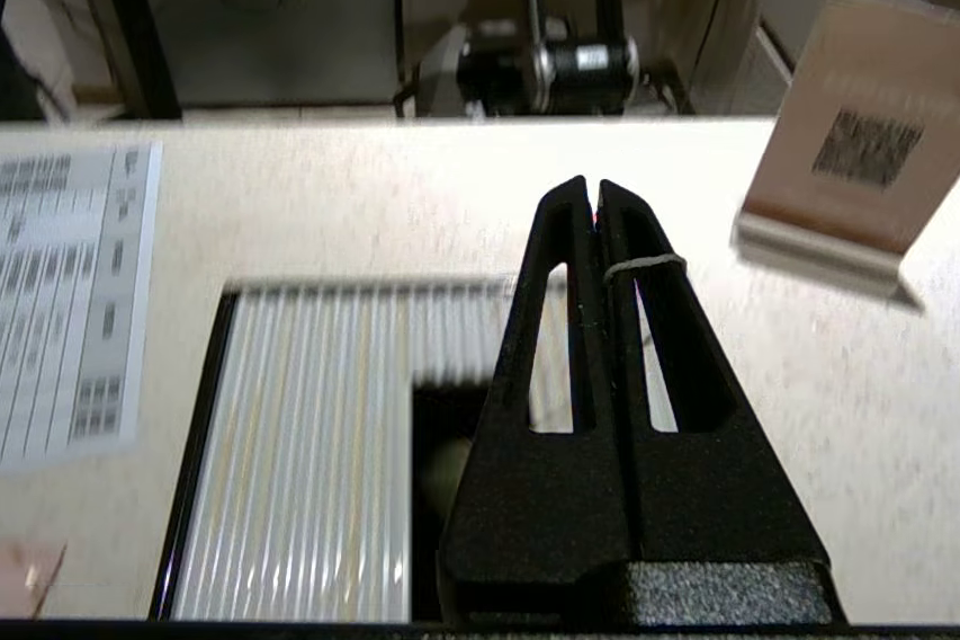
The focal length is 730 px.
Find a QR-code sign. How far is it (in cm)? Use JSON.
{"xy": [871, 142], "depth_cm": 38.8}
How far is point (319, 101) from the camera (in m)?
1.815
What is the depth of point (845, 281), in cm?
43.2
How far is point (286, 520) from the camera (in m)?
0.167
